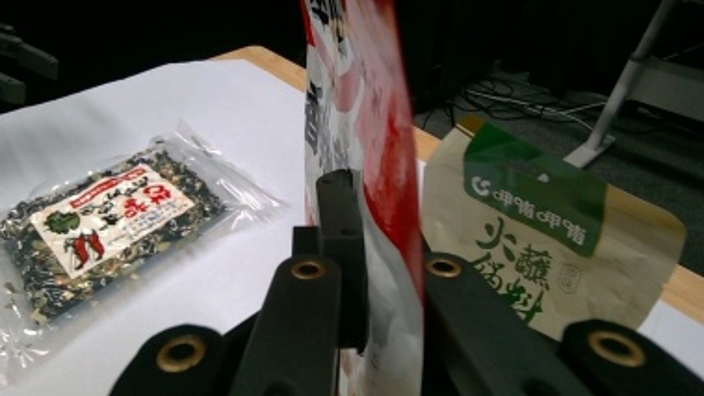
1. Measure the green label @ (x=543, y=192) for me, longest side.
7.2 centimeters
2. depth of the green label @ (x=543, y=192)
19.2 centimeters
